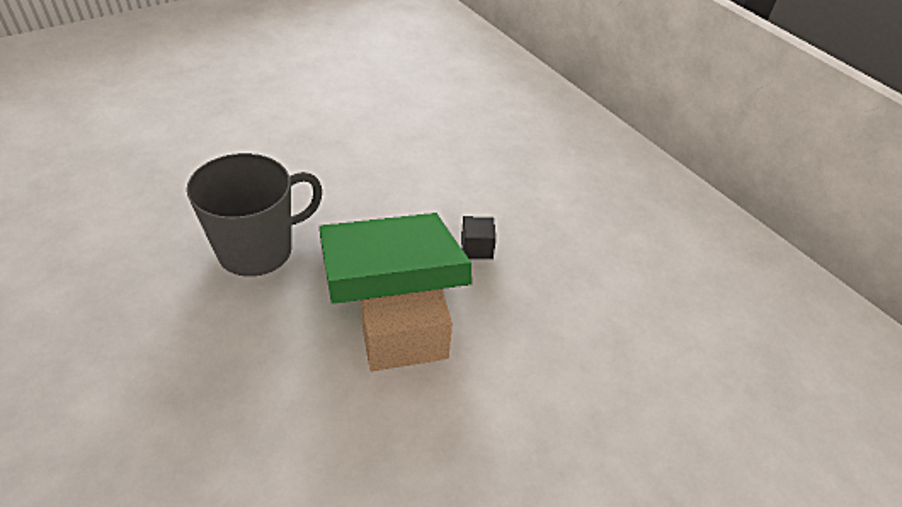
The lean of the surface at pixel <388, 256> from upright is 65 deg.
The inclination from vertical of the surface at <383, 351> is 0 deg.
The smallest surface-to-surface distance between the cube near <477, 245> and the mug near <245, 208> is 6.2 inches.
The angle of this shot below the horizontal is 46 deg.
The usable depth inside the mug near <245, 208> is 3.4 inches.
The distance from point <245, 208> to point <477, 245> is 10.3 inches.
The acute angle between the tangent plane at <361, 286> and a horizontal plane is 64 deg.
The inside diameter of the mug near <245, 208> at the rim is 3.7 inches.
